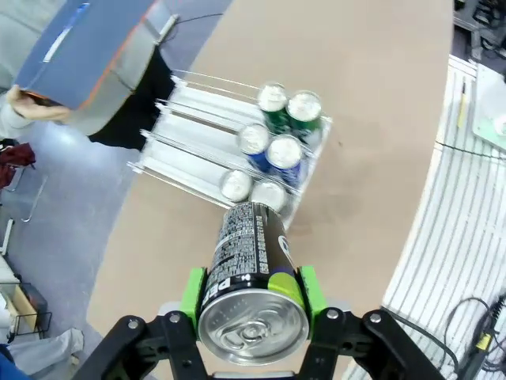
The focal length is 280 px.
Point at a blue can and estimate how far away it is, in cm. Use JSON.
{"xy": [254, 138], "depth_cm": 42.1}
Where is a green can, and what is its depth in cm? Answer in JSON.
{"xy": [271, 99], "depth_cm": 42.8}
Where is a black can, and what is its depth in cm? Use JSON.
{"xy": [254, 322], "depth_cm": 10.9}
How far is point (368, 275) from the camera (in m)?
0.47
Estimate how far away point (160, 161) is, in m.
0.62
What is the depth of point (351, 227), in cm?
49.8
